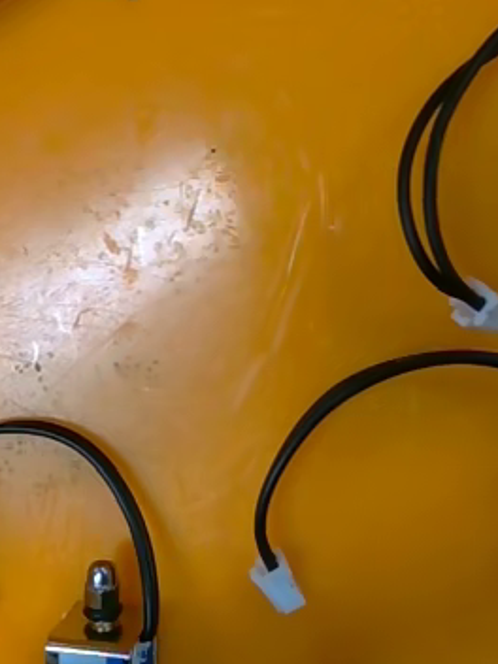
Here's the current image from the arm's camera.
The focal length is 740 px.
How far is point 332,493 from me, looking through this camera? approximately 4.4 inches
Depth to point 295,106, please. approximately 4.2 inches
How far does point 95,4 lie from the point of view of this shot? approximately 4.3 inches
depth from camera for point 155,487 approximately 4.5 inches
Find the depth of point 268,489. approximately 4.3 inches
